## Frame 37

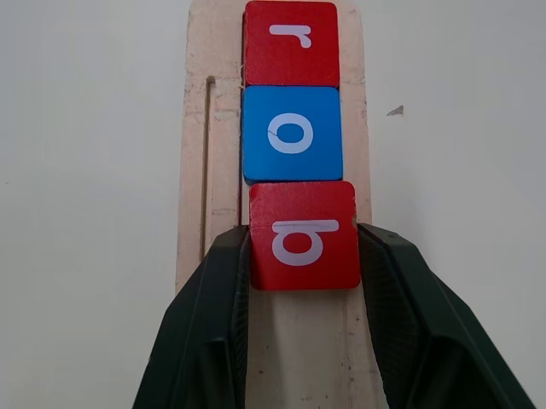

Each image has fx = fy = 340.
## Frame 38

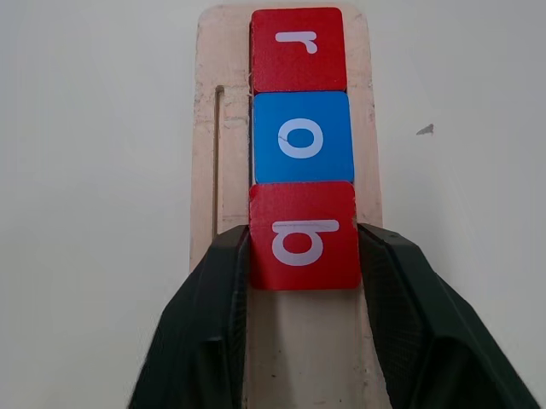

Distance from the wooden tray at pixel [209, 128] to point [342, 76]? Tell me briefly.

About 49 mm, straight-line.

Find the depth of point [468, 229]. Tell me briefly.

Approximately 126 mm.

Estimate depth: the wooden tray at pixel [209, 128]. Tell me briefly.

Maybe 119 mm.

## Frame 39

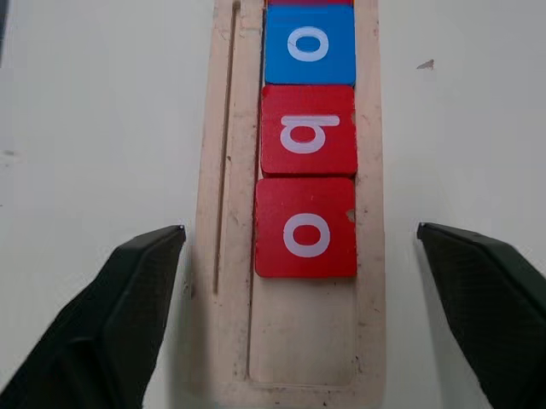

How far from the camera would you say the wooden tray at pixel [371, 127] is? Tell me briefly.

Roughly 120 mm.

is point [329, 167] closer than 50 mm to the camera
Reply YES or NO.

NO

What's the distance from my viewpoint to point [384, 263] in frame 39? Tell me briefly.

Point [384, 263] in frame 39 sits about 110 mm away.

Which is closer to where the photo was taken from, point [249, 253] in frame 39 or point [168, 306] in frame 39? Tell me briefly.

Point [168, 306] in frame 39 is the nearer one.

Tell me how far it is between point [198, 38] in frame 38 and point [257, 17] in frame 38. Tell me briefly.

About 24 mm apart.

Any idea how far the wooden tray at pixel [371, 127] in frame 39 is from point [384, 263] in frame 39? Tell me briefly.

Just about 48 mm.

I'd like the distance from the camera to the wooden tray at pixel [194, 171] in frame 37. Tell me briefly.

Somewhere near 114 mm.

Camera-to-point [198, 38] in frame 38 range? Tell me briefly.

124 mm or so.

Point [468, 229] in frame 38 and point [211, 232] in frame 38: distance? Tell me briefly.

Estimated: 95 mm.

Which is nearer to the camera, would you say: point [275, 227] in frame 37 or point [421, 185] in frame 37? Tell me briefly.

point [275, 227] in frame 37

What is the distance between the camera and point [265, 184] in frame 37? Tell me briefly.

Its depth is about 97 mm.

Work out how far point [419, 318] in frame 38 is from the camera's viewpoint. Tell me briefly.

The depth is 61 mm.

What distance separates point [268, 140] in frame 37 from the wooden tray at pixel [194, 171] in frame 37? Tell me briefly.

Straight line: 29 mm.

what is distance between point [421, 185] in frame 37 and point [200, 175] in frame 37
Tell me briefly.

Looks like 81 mm.

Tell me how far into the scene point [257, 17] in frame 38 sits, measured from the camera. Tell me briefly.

Depth: 114 mm.

